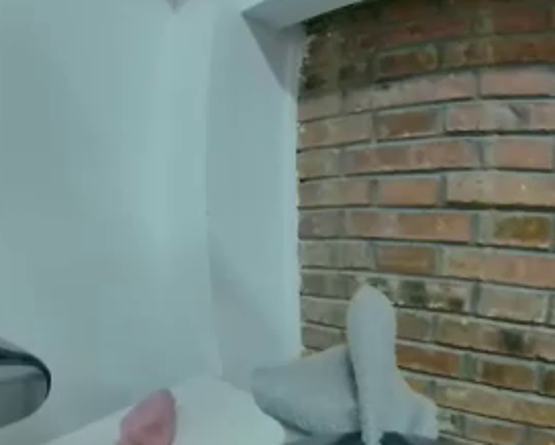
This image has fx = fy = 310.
Q: Verify: the surface at <325, 50> has smaller depth from the camera than the surface at <376, 297>.
A) No
B) Yes
A: A)
Q: What depth does the camera see the cloth seen at <331, 380> at?
A) 116 mm
B) 32 mm
C) 76 mm
D) 49 mm
A: A)
Q: Which is the far one, the surface at <235, 131> or the surface at <517, 209>?
A) the surface at <235, 131>
B) the surface at <517, 209>
A: A)
Q: how far away is the surface at <219, 43> from the camera in this shot
A) 1940 mm
B) 282 mm
C) 536 mm
D) 1020 mm
A: C)
